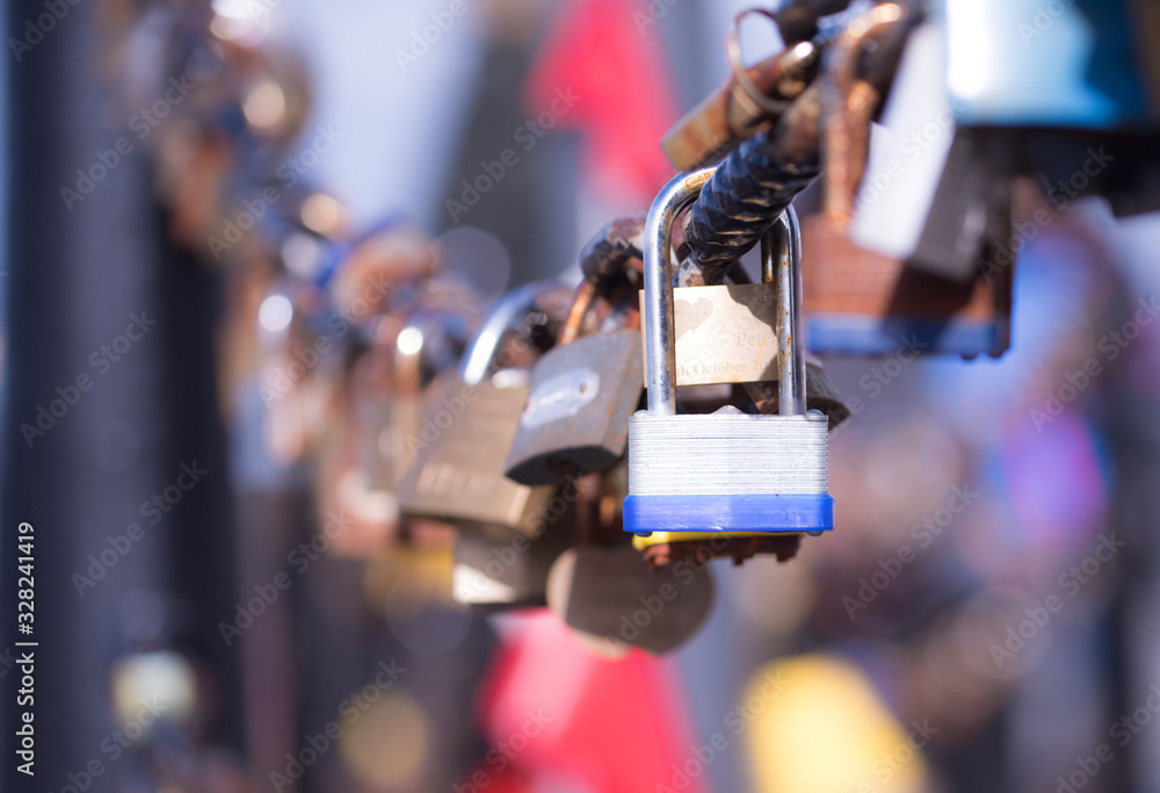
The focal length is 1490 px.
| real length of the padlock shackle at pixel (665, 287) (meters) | 0.047 |
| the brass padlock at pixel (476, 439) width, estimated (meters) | 0.038 |
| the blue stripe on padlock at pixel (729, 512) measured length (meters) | 0.041 |
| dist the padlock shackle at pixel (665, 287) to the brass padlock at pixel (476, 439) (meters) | 0.110 |
